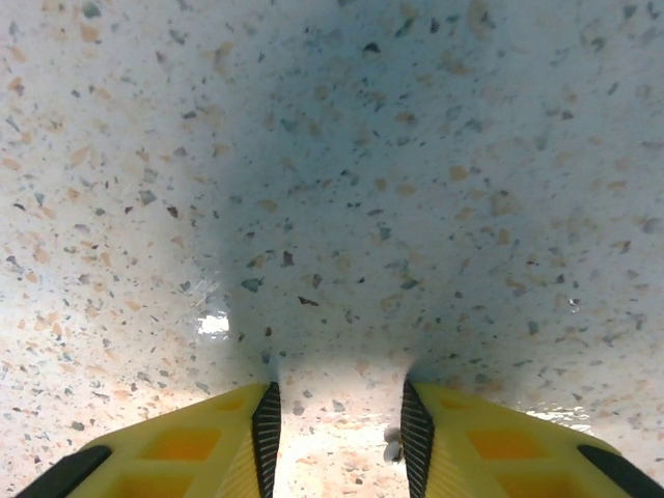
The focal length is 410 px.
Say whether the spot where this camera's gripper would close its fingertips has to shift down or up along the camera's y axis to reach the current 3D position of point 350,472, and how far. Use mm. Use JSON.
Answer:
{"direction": "down", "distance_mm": 22}

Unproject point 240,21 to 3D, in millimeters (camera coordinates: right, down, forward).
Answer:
(-15, -37, 64)

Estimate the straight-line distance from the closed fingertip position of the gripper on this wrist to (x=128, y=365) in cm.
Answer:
5.2

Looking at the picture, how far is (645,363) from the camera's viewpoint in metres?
0.080

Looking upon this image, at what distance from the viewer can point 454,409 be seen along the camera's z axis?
0.075 m

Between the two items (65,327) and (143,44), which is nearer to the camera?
(143,44)

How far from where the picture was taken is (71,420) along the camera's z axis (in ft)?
0.355

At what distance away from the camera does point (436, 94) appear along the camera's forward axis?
6.5 cm

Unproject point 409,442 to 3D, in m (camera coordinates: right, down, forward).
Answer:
(0.016, 0.040, 0.085)

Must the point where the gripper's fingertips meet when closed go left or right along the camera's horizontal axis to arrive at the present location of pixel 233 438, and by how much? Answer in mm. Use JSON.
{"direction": "left", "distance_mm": 18}

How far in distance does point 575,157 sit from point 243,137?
56 millimetres

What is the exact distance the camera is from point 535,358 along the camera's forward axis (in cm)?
8.3

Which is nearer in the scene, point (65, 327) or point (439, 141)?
point (439, 141)

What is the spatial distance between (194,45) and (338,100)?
1.00 inches

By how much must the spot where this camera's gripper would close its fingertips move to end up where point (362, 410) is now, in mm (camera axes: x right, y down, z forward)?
(5, 2, 1)

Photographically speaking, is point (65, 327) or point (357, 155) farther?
point (65, 327)

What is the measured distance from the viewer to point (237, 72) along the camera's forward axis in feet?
0.221

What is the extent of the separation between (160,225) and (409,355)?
58 mm

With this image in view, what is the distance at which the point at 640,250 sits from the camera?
0.071 m

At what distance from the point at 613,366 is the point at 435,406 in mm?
39

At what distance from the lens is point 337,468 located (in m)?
0.103

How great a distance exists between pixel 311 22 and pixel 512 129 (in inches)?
1.43

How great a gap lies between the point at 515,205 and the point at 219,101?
55 millimetres

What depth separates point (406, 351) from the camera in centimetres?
8.6

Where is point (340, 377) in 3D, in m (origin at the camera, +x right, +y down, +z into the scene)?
(0.002, 0.028, 0.091)
